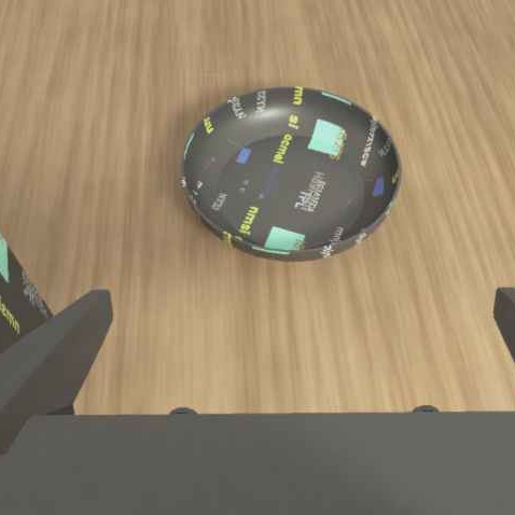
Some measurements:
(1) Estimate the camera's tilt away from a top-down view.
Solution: 34 deg
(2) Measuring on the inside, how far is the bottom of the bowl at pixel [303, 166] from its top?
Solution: 22 mm
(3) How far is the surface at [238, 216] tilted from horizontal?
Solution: 0 deg
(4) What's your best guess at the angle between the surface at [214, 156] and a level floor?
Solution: 35 deg
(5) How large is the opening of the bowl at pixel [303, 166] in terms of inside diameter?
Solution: 115 mm
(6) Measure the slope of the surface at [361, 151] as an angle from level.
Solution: 36 deg
